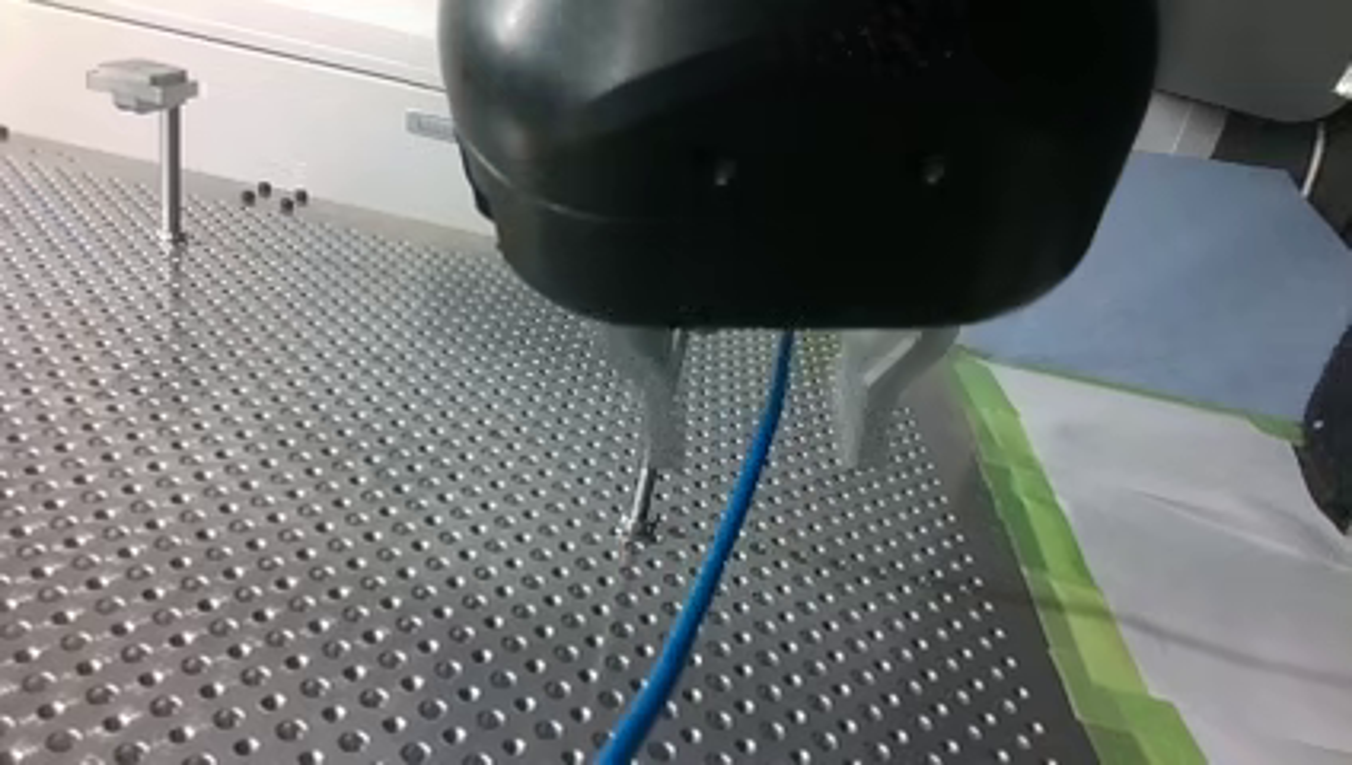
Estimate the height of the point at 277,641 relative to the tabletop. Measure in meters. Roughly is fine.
0.00
